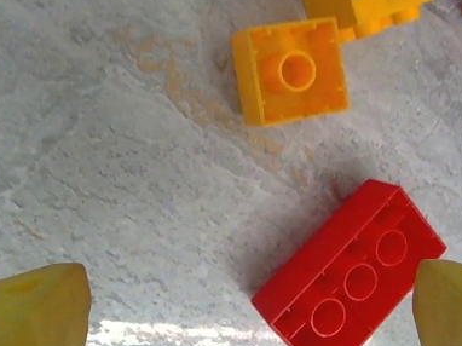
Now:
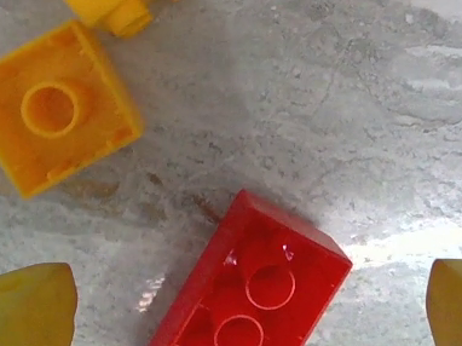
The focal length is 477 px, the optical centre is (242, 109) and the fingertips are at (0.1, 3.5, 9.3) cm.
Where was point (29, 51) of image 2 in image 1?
[299, 27]
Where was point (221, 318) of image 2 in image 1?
[353, 263]
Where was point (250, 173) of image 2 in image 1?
[370, 171]
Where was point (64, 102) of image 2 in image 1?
[306, 70]
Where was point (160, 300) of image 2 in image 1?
[281, 249]
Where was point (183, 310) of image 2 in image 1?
[323, 251]
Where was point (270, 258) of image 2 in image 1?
[396, 227]
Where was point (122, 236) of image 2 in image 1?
[272, 188]
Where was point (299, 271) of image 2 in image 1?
[411, 243]
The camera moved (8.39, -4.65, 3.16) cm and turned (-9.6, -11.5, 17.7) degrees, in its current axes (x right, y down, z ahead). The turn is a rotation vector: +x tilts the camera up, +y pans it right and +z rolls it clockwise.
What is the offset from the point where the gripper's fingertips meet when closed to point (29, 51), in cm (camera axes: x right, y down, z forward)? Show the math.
Same point in image 1: (299, 27)
Lens distortion: small
With the camera's turn undone = (299, 27) rotated by (9.6, 11.5, -17.7) degrees = (360, -93)
Shift in x = 360 − 29 = 331 px
Pixels from centre = 360 − 242 = 118 px
Depth = (focal length × move right − pixels from centre × move ahead) ÷ shift = (477 × 8.39 − 118 × 3.16) ÷ 331 = (4002.03 − 372.88) ÷ 331 = 3629.15 ÷ 331 = 11.0 cm
Right of the camera = (x − centre x) × depth ÷ focal length = (29 − 242) × 11.0 ÷ 477 = -4.9 cm
Down from the camera = (y − centre y) × depth ÷ focal length = (51 − 109) × 11.0 ÷ 477 = -1.3 cm
Offset = (right, down, depth) − fingertips = (-4.9, -1.3, 11.0) − (0.1, 3.5, 9.3) = (-5.0, -4.8, 1.7) cm
Between the fingers? no
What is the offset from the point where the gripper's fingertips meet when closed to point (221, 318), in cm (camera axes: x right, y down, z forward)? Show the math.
Same point in image 1: (353, 263)
Lens distortion: small
With the camera's turn undone = (353, 263) rotated by (9.6, 11.5, -17.7) degrees = (486, 131)
Shift in x = 486 − 221 = 265 px
Pixels from centre = 486 − 242 = 244 px
Depth = (focal length × move right − pixels from centre × move ahead) ÷ shift = (477 × 8.39 − 244 × 3.16) ÷ 265 = (4002.03 − 771.04) ÷ 265 = 3230.99 ÷ 265 = 12.2 cm
Right of the camera = (x − centre x) × depth ÷ focal length = (221 − 242) × 12.2 ÷ 477 = -0.5 cm
Down from the camera = (y − centre y) × depth ÷ focal length = (318 − 109) × 12.2 ÷ 477 = 5.3 cm
Offset = (right, down, depth) − fingertips = (-0.5, 5.3, 12.2) − (0.1, 3.5, 9.3) = (-0.6, 1.8, 2.9) cm
Between the fingers? no
